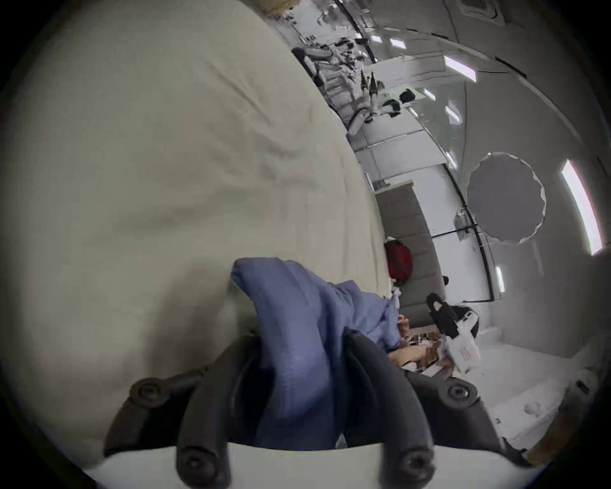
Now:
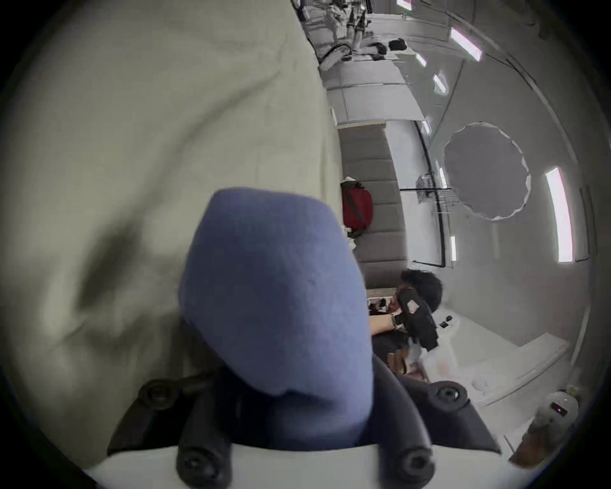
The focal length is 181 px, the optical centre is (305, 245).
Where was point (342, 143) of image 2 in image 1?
[380, 206]
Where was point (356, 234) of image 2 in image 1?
[401, 283]
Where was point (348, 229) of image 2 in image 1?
[394, 280]
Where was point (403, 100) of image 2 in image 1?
[424, 147]
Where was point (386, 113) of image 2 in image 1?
[413, 163]
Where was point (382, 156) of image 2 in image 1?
[414, 213]
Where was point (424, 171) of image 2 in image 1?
[459, 207]
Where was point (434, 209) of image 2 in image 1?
[475, 244]
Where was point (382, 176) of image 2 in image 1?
[415, 230]
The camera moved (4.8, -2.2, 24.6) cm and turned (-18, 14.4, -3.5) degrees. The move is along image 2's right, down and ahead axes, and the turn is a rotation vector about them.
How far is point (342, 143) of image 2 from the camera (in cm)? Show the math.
In image 1: (380, 206)
Lens distortion: too large to triangulate
Depth ≈ 111.1 cm
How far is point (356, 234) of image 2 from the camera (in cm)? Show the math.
In image 1: (401, 283)
Lens distortion: too large to triangulate
Depth ≈ 96.6 cm
